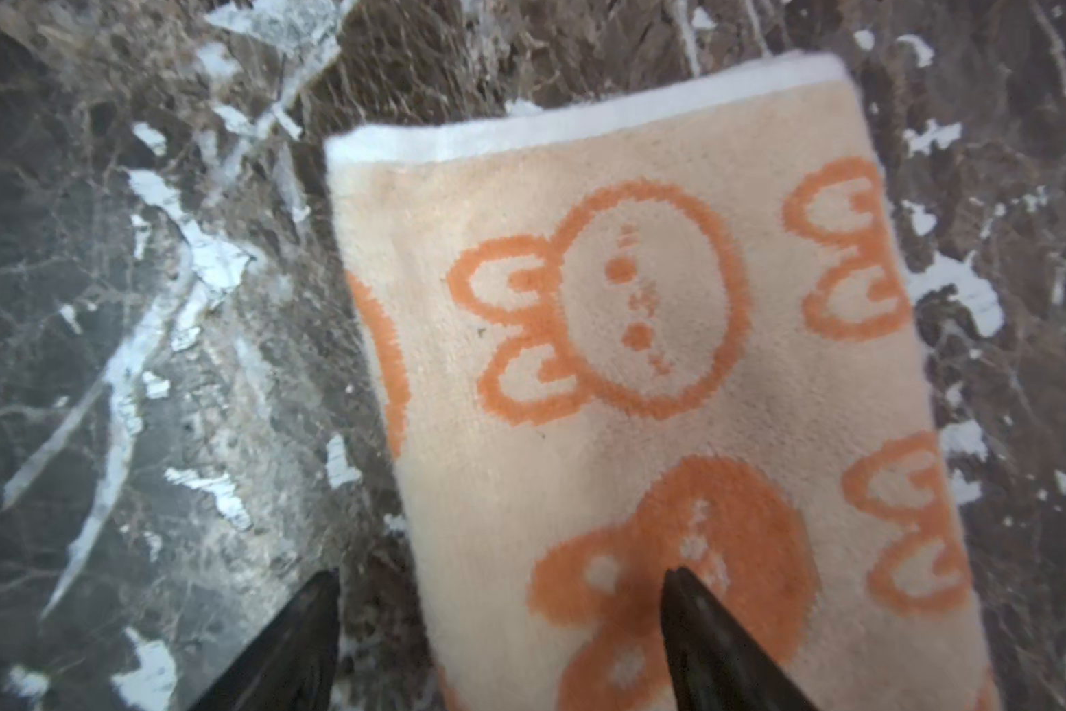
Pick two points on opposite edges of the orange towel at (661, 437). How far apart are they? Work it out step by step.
Actual size: about 12.1 cm
Endpoints: (403, 495), (923, 380)
Size in the image = sqrt((923 - 403)^2 + (495 - 380)^2) = 533 px
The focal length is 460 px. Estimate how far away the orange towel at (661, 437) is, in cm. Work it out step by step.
Depth = focal length * actual size / size in the image = 460 * 12.1 / 533 = 10.4 cm
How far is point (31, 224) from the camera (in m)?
0.10
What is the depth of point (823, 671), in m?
0.11
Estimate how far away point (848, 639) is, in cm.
10.7
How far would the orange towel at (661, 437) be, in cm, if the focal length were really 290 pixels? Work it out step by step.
Depth = focal length * actual size / size in the image = 290 * 12.1 / 533 = 6.6 cm
